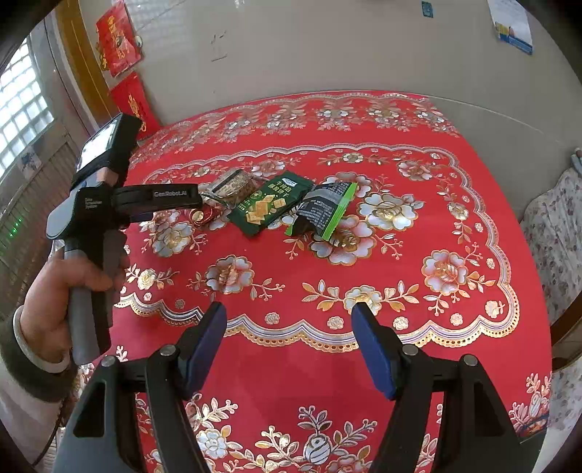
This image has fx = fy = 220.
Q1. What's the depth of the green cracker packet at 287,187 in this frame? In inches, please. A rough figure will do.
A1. 10

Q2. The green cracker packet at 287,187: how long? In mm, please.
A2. 93

